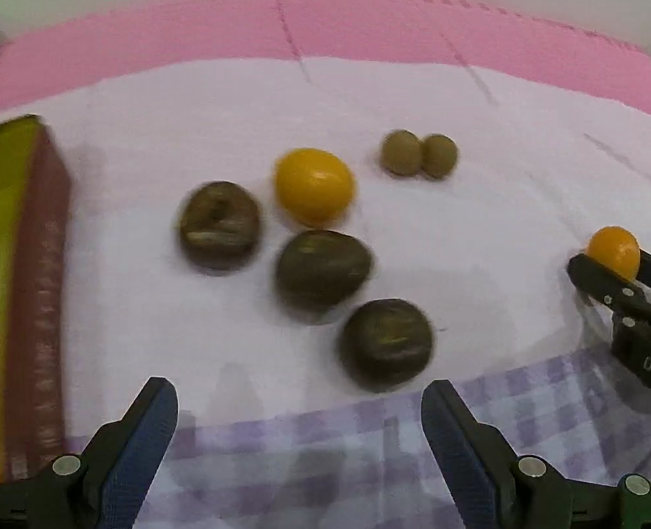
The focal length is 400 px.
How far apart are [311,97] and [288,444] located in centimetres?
21.1

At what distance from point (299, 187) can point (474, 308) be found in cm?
10.3

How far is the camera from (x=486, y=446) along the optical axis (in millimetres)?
80

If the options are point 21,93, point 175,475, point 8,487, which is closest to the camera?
point 8,487

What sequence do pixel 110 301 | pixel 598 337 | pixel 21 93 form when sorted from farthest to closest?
1. pixel 21 93
2. pixel 598 337
3. pixel 110 301

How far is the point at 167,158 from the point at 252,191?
2.25 inches

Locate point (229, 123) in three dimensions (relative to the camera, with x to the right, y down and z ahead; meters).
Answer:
(-0.058, -0.087, 0.232)

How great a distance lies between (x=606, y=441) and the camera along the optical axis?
0.530ft

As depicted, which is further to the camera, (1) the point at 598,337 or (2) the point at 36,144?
(1) the point at 598,337

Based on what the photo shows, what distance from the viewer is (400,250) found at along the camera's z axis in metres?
0.201

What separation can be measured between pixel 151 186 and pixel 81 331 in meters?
0.088

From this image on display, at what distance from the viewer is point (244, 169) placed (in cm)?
21.5

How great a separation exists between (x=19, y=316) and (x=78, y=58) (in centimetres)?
26.3

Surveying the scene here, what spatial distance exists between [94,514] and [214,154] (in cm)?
19.7

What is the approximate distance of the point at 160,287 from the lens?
0.577 ft

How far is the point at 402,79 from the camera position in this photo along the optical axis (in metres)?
0.278

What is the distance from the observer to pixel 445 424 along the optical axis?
0.095 m

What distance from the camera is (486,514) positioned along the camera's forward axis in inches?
2.59

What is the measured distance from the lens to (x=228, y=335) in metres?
0.169

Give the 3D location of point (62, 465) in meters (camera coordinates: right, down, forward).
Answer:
(-0.055, 0.042, 0.064)

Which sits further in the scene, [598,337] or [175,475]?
[598,337]

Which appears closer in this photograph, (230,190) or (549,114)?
(230,190)

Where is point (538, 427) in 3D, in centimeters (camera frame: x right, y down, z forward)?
(10.4, 7.7, 16.3)
